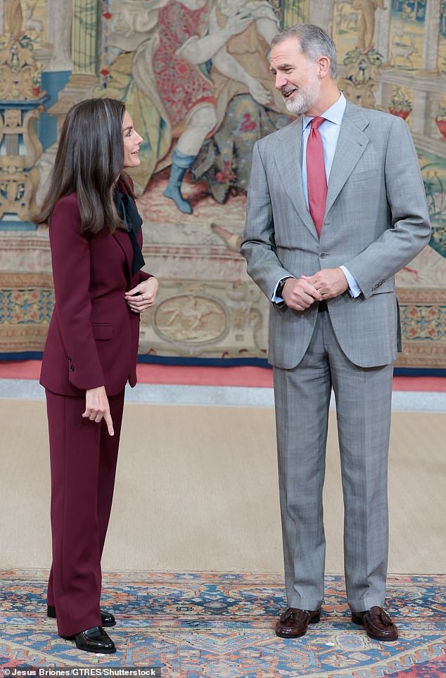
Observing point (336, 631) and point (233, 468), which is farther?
point (233, 468)

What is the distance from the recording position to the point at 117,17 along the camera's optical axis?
1490 cm

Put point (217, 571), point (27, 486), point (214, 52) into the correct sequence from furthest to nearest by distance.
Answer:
point (214, 52) → point (27, 486) → point (217, 571)

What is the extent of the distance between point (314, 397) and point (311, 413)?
0.06 metres

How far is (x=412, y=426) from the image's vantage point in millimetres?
14273

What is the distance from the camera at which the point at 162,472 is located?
11.6m

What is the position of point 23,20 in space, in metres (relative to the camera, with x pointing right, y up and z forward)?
(-1.60, 2.55, 14.84)

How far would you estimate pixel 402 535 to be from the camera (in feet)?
31.5

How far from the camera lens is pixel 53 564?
6.63 meters

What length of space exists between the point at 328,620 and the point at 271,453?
5.30 m

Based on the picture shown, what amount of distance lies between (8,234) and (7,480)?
14.6ft

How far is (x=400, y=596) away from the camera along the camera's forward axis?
26.2 feet

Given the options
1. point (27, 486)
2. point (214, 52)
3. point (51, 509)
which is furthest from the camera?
point (214, 52)

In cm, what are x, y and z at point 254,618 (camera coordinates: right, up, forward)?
(12, -111, 737)

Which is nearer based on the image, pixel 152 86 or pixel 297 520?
pixel 297 520

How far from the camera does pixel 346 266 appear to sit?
670 cm

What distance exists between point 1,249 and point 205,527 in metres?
5.88

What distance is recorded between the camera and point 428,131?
15187 millimetres

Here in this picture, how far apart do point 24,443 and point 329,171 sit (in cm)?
606

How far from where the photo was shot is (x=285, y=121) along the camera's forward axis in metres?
15.2

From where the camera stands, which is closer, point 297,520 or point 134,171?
point 297,520

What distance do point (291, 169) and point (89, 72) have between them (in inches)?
325

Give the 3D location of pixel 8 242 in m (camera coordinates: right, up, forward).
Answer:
(-1.75, 0.79, 15.04)
